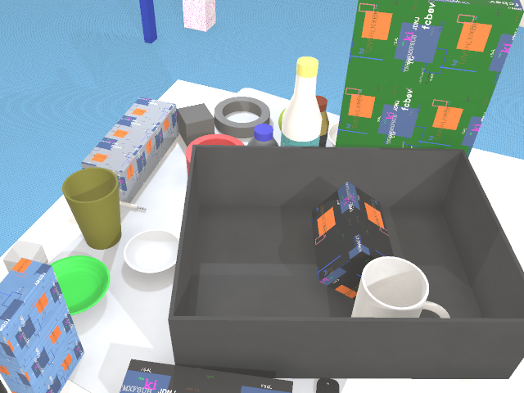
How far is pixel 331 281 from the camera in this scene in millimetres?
676

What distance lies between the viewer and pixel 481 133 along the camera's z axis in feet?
8.030

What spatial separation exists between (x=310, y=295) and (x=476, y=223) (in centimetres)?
24.8

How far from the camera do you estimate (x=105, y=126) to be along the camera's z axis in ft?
7.860

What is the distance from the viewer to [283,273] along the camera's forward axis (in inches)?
28.92

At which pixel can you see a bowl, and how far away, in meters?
(81, 282), 0.712 meters

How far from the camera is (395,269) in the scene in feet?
2.101

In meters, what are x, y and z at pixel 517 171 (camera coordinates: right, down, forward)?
(0.458, -0.045, 0.929)

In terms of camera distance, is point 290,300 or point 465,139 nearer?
point 290,300

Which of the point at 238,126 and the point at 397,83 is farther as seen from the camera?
the point at 238,126

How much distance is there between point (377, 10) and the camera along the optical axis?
2.255 feet

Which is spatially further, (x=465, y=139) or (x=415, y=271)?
(x=465, y=139)

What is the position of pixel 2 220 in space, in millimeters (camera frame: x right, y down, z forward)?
(-965, 90, 1935)

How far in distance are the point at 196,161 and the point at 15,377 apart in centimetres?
36.5

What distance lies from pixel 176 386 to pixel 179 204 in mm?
333

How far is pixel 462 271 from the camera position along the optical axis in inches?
29.46

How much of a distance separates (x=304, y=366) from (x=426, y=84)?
1.396 ft

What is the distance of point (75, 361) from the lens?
620mm
